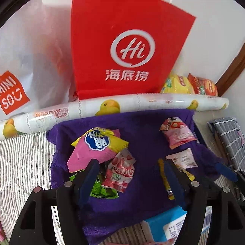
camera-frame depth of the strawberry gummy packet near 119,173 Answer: Maybe 6.7 inches.
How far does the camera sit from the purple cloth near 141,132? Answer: Its depth is about 10.2 inches.
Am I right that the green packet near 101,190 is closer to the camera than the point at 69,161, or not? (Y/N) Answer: N
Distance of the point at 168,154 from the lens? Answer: Close to 9.3 inches.
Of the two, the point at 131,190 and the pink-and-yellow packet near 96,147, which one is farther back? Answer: That's the point at 131,190.
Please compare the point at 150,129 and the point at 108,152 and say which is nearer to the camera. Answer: The point at 108,152, by the look of it.
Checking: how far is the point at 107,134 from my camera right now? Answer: It's roughly 7.1 inches from the lens.
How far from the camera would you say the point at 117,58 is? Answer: Depth: 7.8 inches.
